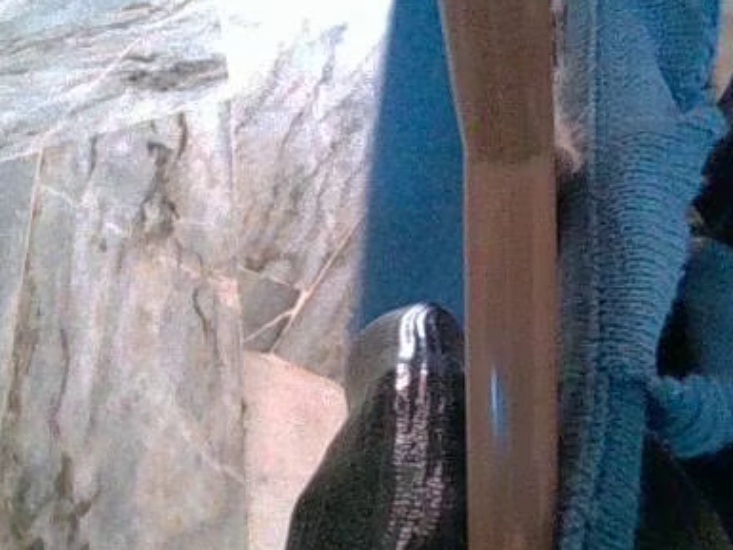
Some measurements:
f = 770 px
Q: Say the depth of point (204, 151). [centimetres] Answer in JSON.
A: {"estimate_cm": 115.1}
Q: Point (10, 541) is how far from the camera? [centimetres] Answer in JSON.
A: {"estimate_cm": 87.3}
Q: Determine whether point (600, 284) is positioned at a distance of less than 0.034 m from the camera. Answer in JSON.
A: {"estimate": false}
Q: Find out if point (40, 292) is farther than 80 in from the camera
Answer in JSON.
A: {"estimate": false}
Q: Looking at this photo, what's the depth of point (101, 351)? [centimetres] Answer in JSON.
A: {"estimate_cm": 99.0}
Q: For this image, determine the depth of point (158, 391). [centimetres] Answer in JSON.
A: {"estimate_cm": 94.3}
